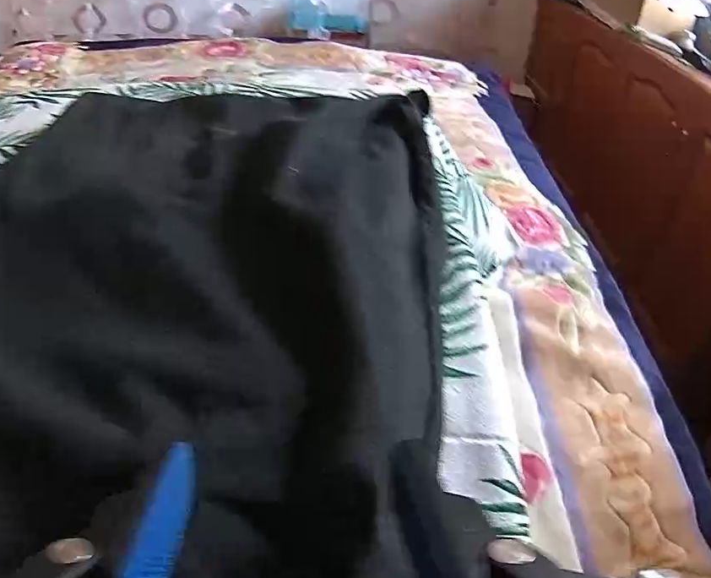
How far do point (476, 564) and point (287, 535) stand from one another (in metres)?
0.061

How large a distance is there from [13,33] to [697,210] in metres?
2.603

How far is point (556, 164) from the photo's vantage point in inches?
70.85

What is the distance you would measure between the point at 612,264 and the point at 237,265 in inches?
59.06

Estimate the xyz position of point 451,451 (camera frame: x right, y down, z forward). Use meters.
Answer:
(0.034, 0.055, 0.171)

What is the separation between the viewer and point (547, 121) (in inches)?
73.17

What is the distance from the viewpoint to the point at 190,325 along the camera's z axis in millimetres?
163

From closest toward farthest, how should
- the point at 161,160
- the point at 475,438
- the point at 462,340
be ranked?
the point at 475,438
the point at 462,340
the point at 161,160

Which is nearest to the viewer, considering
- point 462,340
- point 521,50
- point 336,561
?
point 336,561

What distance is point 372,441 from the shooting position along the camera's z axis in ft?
0.428

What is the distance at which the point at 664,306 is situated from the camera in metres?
1.198

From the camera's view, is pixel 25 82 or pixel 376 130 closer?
pixel 376 130

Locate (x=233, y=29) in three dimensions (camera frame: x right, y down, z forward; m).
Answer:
(-0.469, -1.071, 1.915)

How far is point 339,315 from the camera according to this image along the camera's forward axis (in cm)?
16.1

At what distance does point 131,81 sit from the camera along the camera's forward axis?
112.0cm

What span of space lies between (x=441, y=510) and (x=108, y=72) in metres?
1.390

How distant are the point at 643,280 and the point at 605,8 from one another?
917mm

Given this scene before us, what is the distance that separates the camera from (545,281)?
695 mm

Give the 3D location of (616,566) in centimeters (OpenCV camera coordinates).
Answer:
(25.6, 25.3, 39.9)

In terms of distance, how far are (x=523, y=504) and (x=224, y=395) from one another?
10.6 centimetres

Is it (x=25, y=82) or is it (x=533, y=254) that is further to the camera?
(x=25, y=82)

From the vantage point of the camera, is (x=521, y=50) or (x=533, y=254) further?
(x=521, y=50)

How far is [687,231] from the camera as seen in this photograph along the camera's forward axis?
1.117 meters
